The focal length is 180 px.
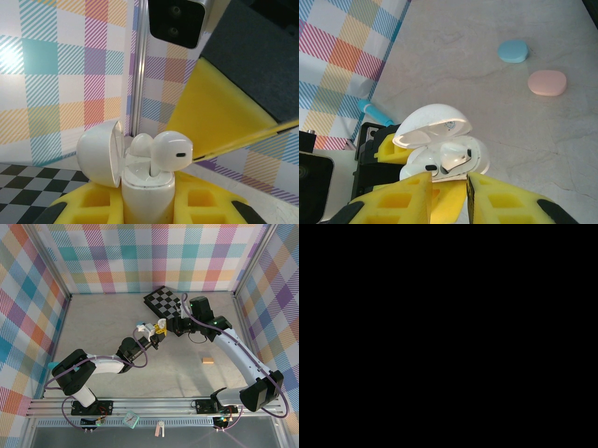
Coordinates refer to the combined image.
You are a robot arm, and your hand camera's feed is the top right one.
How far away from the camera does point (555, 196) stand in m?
0.28

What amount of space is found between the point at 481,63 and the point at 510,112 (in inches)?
5.52

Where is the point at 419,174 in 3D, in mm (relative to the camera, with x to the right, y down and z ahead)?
(-12, 29, 85)

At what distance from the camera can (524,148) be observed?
326 mm

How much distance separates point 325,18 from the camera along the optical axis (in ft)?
1.87

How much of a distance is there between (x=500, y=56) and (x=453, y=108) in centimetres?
32.0

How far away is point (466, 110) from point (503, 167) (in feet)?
0.49

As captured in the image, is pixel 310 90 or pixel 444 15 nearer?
pixel 444 15

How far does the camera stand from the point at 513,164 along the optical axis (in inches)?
13.05

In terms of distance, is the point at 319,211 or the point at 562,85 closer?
the point at 319,211

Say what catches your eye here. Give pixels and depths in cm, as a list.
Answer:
- pale blue oval case (513,50): 35.6 cm

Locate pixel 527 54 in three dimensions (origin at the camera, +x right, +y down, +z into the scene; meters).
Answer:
(0.155, -0.111, 0.351)

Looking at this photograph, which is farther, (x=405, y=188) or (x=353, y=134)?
(x=353, y=134)

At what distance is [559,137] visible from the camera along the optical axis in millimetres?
298

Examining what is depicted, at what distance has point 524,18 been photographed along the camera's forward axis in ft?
1.26

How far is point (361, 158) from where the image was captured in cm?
14.4

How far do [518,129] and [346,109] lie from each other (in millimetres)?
636

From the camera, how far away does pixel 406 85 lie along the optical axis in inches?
22.93
